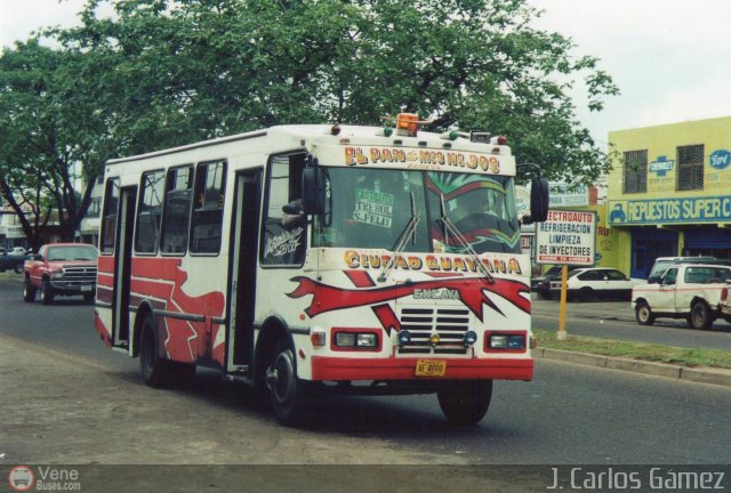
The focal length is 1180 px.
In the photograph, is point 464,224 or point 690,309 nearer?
point 464,224

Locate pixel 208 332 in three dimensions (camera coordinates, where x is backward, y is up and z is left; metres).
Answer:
(-12.52, -0.91, 1.66)

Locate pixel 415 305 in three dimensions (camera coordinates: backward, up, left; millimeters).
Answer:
(-10219, -509, -430)

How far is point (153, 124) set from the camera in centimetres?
2758

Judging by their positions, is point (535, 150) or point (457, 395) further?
point (535, 150)

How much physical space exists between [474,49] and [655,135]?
22236mm

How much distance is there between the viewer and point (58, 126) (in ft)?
104

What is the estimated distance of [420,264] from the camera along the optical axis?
34.0 ft

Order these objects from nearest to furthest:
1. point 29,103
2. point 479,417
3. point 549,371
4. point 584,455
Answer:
point 584,455 → point 479,417 → point 549,371 → point 29,103

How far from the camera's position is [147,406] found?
12.4 meters

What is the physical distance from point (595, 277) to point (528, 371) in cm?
3901

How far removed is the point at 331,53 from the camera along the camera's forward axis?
92.6 feet

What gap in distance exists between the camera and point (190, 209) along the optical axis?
13414mm

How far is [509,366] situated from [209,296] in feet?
11.8

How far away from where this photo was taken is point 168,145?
2820 cm

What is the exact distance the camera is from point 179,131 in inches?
1082

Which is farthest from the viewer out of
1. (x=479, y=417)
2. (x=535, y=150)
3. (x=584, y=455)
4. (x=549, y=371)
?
(x=535, y=150)

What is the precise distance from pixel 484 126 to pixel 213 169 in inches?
619

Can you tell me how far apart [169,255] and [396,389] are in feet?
14.8

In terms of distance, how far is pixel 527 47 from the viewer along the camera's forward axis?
98.6 ft

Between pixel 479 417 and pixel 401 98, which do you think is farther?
pixel 401 98

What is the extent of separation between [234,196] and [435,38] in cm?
1765

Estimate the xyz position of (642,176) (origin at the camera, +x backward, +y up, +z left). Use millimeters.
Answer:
(-50875, 3024, -11923)
